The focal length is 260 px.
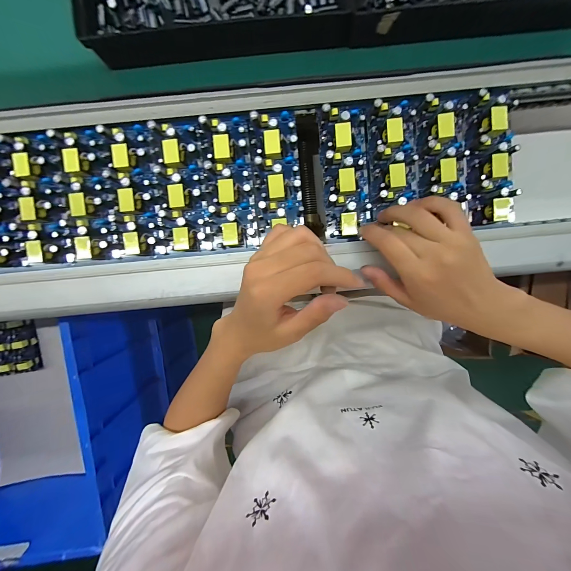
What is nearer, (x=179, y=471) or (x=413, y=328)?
(x=179, y=471)

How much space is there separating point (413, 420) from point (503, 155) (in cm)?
26.1

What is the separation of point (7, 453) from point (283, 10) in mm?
1079

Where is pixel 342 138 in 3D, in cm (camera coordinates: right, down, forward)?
(5.4, -14.1, 24.9)

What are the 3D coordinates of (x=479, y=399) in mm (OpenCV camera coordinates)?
(241, 141, 323)

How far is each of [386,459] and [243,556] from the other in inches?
4.62

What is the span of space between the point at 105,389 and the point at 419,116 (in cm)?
67.3

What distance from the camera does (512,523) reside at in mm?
150

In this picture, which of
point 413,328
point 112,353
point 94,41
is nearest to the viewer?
point 94,41

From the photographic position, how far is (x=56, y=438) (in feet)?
2.462

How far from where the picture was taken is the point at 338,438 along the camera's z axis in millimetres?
231

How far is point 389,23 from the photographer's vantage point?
0.224m

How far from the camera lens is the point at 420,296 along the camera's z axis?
220mm

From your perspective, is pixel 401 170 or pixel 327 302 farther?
pixel 401 170

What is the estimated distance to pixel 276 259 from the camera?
183mm

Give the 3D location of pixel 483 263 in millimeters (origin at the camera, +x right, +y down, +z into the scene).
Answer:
(161, -18, 212)

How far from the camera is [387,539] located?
0.152 metres

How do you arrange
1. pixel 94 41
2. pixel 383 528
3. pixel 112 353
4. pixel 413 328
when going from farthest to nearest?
pixel 112 353, pixel 413 328, pixel 94 41, pixel 383 528

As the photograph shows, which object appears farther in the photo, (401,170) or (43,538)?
(43,538)

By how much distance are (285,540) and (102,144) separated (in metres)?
0.364

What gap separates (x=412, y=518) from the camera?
158 millimetres

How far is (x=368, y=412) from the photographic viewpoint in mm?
255

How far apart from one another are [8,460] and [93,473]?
44.2 cm
